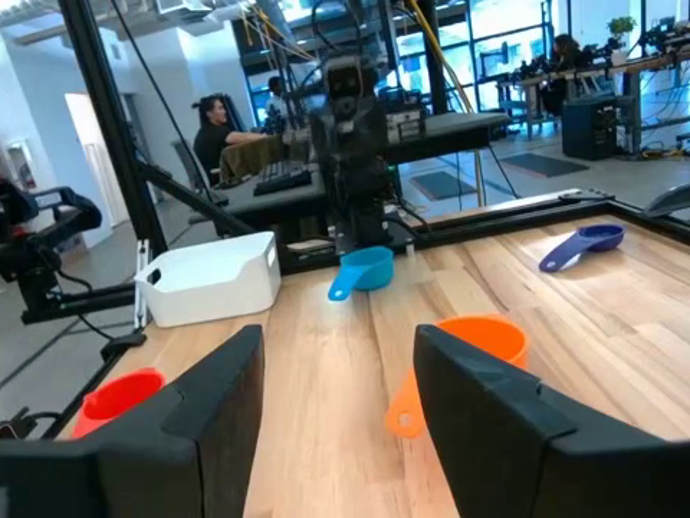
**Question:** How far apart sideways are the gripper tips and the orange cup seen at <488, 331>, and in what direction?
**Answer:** 14.6 cm to the right, roughly.

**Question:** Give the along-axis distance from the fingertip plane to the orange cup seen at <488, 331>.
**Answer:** Around 24.7 cm forward.

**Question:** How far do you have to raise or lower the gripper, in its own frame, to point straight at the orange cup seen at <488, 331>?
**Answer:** Move 13.5 cm down.

